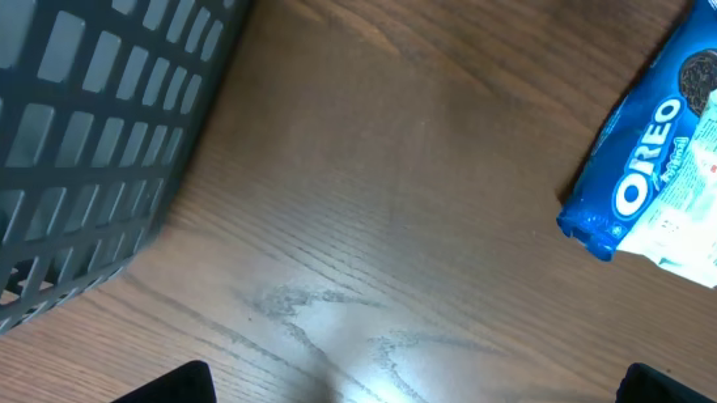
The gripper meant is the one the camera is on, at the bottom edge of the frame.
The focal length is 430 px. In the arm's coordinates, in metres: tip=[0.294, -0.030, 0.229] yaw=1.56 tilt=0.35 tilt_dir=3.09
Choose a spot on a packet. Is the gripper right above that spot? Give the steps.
Packet: pixel (716, 41)
Spot straight below the gripper: (406, 247)
Error right in the picture: about 0.207 m
Error up in the picture: about 0.146 m
Picture right, in the arm's axes = (cos(yaw), sin(yaw)) = (cos(1.56), sin(1.56)) = (0.011, 1.000)
Picture up, in the arm's axes = (-sin(yaw), cos(yaw)) = (-1.000, 0.011)
Move = error right * picture right + error up * picture up = 0.207 * (0.011, 1.000) + 0.146 * (-1.000, 0.011) = (-0.144, 0.209) m
New position = tip + move = (0.294, -0.030) + (-0.144, 0.209) = (0.150, 0.179) m
Length of the move = sqrt((-0.144)^2 + 0.209^2) = 0.254 m
Lined up (within 0.02 m)? 0.254 >= 0.02, so no
